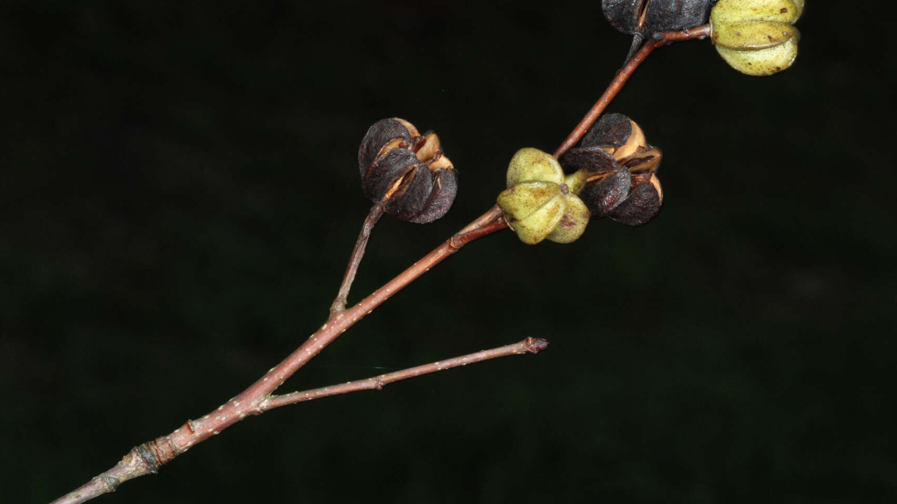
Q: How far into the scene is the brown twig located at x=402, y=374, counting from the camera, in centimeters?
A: 11.9 cm
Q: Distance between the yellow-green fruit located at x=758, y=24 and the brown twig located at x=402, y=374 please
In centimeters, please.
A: 5.1 cm
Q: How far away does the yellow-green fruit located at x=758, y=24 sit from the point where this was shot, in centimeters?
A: 12.1 cm
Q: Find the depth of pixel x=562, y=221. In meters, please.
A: 0.119 m
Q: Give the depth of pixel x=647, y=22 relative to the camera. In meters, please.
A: 0.124 m
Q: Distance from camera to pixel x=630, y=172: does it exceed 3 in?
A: Yep
